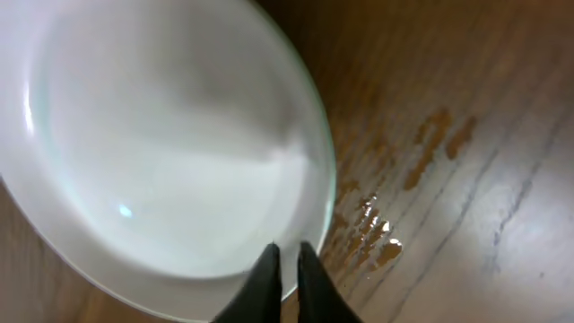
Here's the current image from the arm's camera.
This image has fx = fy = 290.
Question: find the forward offset of the plate at column 168, row 160 from the fingertips along the gripper's pointing direction
Roughly is fine.
Answer: 69 mm

Question: Compute the lateral displacement of the plate at column 168, row 160 from the center of the fingertips. Roughly is fine.
Answer: Left by 63 mm

Question: wrist cam: the plate at column 168, row 160 above or below the jaws' center line, how far
Roughly is fine.
Answer: Up by 7 mm

